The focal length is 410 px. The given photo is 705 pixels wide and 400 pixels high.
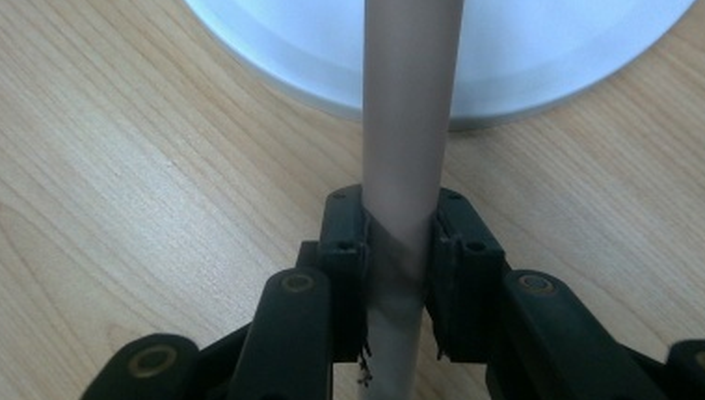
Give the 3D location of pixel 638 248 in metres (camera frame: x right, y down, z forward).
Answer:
(0.096, 0.016, 0.134)

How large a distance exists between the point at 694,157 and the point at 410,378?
0.124m

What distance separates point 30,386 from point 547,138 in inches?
7.65

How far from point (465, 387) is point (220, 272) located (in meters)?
0.090

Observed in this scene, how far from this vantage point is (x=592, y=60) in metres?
0.128

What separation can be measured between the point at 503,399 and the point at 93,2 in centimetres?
17.6

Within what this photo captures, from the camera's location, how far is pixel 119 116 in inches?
5.57

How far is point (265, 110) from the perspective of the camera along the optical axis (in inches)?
5.53

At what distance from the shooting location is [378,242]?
8.6 centimetres

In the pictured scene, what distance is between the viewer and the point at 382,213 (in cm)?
8.3

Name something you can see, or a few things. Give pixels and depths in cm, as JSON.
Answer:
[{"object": "grey-beige rod", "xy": [408, 120], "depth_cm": 7.2}]

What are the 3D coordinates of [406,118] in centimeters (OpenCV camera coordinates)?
(1.0, -1.4, 7.2)

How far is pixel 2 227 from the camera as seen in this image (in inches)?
5.48

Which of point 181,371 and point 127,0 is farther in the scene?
point 127,0

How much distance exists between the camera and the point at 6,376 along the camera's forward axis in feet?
0.444

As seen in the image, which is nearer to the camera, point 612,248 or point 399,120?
point 399,120

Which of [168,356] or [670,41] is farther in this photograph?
[670,41]

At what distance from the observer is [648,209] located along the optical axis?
13.5 cm
